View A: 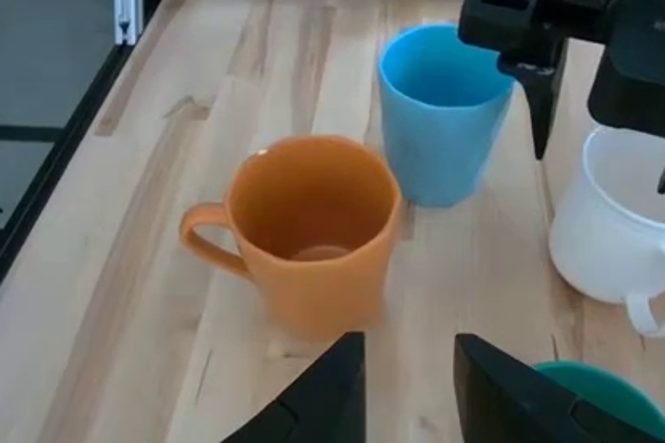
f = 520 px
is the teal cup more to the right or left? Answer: right
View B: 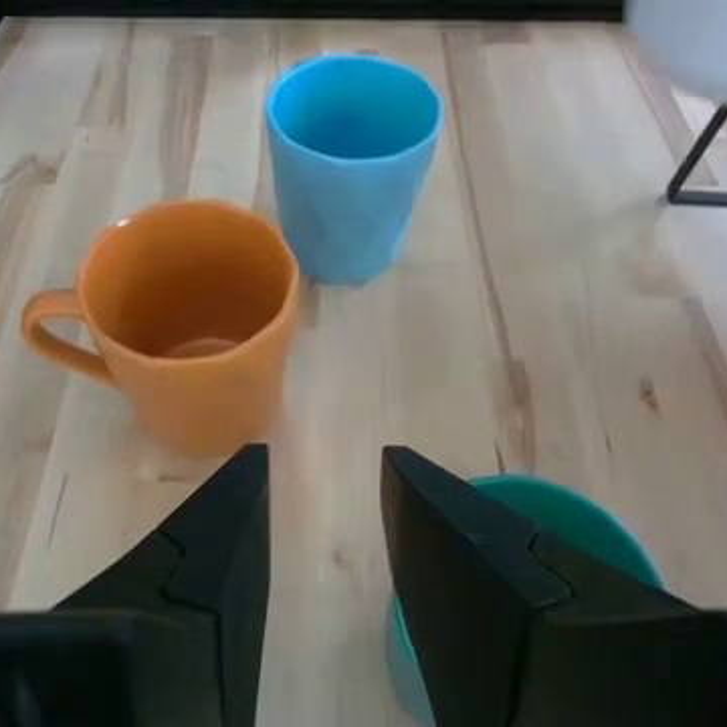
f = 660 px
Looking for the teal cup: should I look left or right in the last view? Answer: right
